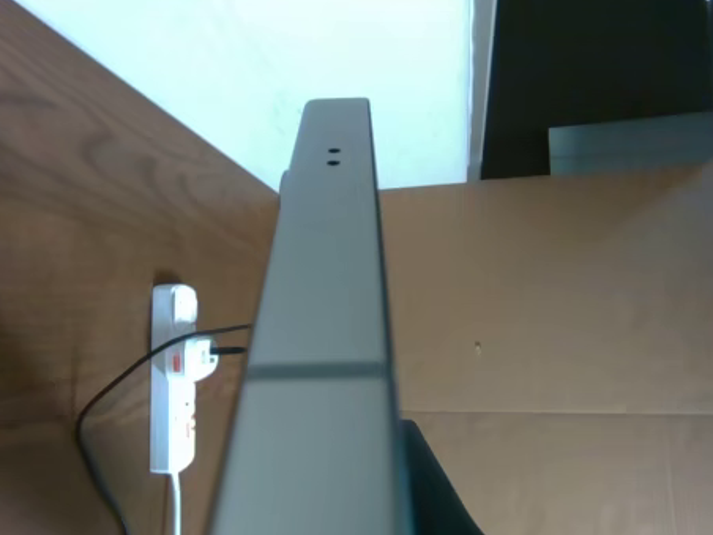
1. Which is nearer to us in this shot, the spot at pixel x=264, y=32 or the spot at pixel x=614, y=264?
the spot at pixel x=264, y=32
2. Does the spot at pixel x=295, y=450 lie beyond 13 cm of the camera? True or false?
false
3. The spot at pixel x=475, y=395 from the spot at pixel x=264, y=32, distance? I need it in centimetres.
approx. 66.2 cm
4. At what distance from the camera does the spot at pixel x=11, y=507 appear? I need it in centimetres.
approx. 37.5 cm
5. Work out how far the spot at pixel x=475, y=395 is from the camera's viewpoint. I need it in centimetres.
approx. 87.5 cm
